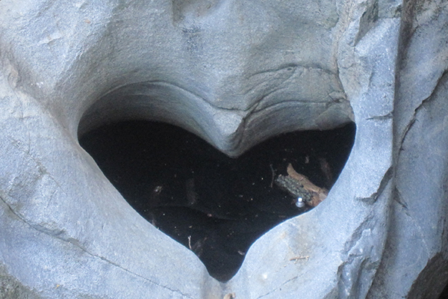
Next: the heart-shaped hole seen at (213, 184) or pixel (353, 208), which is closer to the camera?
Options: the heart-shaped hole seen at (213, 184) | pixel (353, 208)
pixel (353, 208)
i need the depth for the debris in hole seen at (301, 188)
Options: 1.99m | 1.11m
1.99m
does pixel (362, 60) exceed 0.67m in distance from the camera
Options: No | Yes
Yes
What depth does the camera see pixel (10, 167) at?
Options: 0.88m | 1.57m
1.57m
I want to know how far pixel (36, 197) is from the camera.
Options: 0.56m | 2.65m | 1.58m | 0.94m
1.58m
